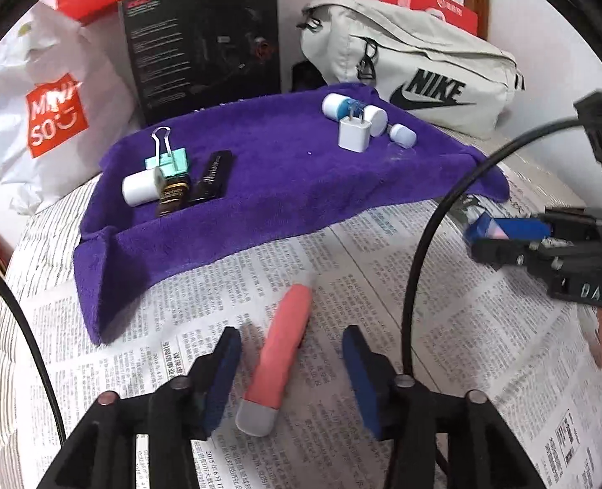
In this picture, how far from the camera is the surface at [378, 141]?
The camera is 0.263m from the surface at [378, 141].
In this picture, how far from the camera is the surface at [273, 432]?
The camera is 0.089m from the surface at [273, 432].
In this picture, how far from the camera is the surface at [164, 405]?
The camera is 0.055m from the surface at [164, 405].
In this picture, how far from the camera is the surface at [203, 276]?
The camera is 0.148m from the surface at [203, 276].
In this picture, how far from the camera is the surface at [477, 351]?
The camera is 0.110m from the surface at [477, 351].
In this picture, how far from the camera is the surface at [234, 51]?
The camera is 0.274m from the surface at [234, 51].
